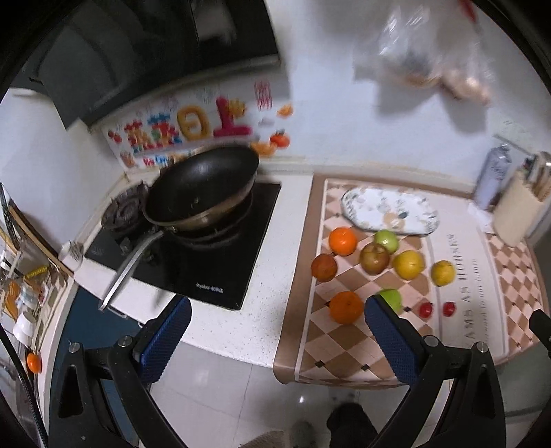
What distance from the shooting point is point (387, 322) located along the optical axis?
8.1 centimetres

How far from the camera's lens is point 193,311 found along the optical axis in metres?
0.385

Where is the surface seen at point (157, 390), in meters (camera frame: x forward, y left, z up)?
(0.856, 0.730, -0.952)

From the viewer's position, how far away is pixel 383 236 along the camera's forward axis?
0.384 metres

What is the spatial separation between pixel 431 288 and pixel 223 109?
0.688m

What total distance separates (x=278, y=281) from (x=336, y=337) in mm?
158

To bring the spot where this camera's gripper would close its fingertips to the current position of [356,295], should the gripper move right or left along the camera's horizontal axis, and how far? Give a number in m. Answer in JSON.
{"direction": "right", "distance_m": 0.136}

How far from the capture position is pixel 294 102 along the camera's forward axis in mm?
471

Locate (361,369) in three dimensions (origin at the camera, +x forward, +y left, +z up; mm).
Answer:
(273, -138, -221)

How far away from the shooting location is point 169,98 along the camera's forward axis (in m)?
0.491

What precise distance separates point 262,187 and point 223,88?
0.319m

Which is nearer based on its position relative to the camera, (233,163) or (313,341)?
(313,341)

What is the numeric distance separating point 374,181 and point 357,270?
1.043ft

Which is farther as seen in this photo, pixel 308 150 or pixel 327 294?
pixel 308 150

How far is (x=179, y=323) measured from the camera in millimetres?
92

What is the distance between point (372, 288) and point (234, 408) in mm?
992

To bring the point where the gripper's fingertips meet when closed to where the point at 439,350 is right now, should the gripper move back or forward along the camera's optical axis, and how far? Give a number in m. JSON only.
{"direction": "back", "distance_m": 0.077}

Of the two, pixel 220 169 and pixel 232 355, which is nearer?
pixel 232 355

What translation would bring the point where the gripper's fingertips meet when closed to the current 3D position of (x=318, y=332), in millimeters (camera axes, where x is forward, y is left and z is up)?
(200, -71, -135)

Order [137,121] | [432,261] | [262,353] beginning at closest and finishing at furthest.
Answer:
1. [262,353]
2. [432,261]
3. [137,121]

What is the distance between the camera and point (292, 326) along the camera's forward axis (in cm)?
34.4

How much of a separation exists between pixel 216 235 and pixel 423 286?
45.2 centimetres

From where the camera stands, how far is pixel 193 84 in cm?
45.4

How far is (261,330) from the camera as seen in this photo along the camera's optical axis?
346 millimetres

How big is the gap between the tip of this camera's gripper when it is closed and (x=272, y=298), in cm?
27.0

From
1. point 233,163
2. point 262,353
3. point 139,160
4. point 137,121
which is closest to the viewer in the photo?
point 262,353

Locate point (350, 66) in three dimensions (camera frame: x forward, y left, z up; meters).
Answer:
(0.361, -0.174, 0.399)
